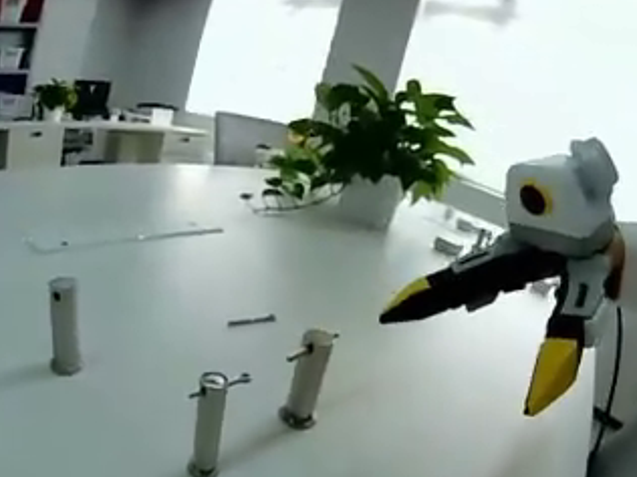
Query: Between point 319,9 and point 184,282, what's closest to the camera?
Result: Point 184,282
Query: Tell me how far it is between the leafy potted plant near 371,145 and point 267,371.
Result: ~679 millimetres
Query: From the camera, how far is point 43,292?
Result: ~338 millimetres
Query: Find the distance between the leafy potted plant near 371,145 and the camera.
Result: ~903 millimetres
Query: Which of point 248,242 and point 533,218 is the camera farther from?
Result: Point 248,242
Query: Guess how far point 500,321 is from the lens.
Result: ~592 millimetres
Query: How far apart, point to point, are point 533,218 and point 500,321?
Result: ~366 millimetres
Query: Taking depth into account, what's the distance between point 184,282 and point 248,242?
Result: ~202 millimetres
